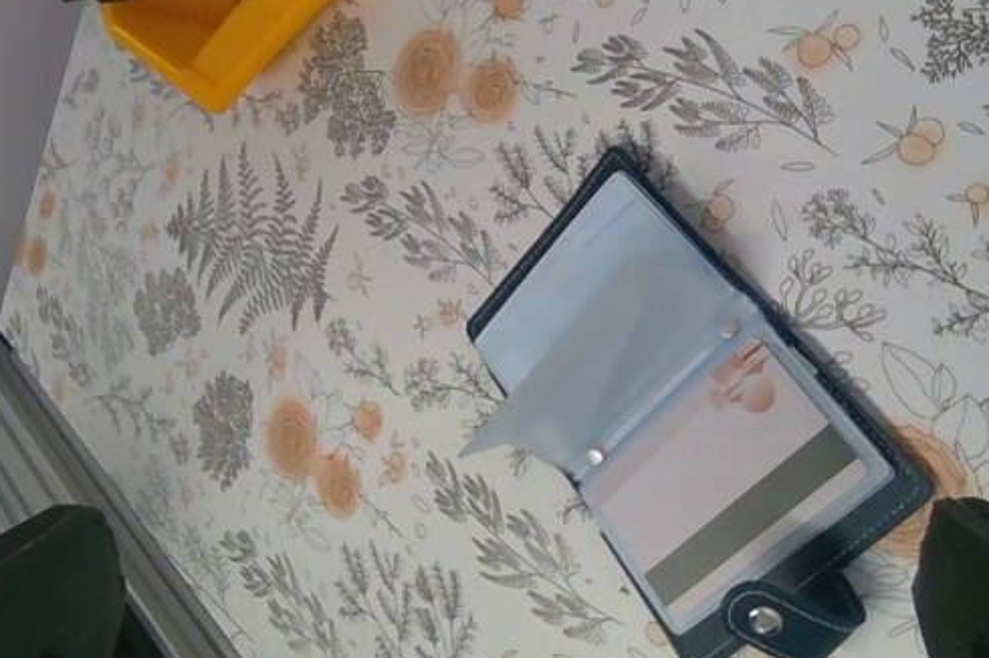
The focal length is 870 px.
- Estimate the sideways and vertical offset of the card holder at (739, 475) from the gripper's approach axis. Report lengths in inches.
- Right by 2.7 inches and down by 4.6 inches
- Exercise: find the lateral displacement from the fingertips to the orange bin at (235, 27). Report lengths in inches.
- Left by 5.7 inches
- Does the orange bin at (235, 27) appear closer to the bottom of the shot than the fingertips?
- No
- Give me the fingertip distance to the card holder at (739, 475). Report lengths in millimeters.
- 205 millimeters
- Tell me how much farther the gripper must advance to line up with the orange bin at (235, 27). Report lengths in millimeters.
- 347 millimeters
